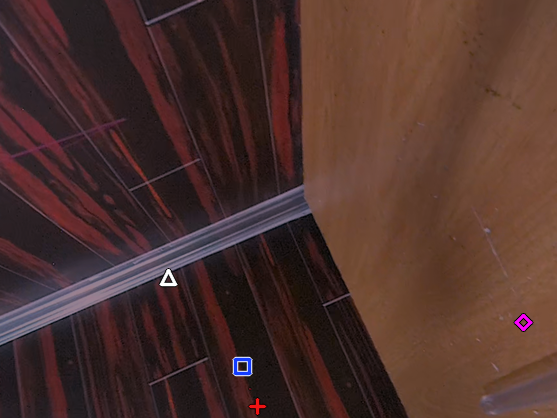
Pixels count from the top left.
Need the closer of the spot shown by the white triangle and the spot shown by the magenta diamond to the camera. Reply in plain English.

The spot shown by the magenta diamond.

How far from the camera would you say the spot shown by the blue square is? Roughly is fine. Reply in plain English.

75 centimeters, roughly.

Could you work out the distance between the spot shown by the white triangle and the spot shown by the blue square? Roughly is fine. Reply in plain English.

About 22 centimeters, straight-line.

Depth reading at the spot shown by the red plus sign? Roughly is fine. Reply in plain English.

I'd estimate 72 centimeters.

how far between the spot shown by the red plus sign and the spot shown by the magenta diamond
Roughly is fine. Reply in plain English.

About 55 centimeters apart.

